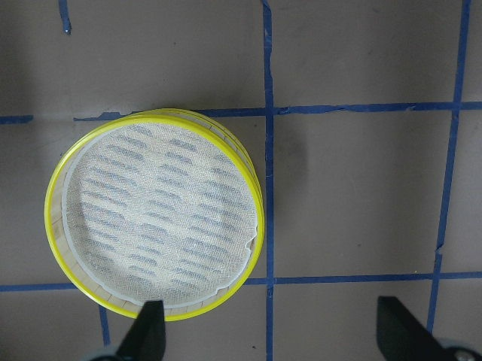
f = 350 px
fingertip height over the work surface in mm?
The drop is 307mm.
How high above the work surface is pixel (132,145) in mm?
It's 84mm up.
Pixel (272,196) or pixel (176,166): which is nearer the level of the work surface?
It's pixel (272,196).
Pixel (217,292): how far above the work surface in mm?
Its height is 103mm.
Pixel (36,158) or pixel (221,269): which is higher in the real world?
It's pixel (221,269).
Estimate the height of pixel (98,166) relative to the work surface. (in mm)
It's 85mm up.
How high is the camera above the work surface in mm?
The camera is at 449mm.
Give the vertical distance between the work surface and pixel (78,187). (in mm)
Its height is 86mm.
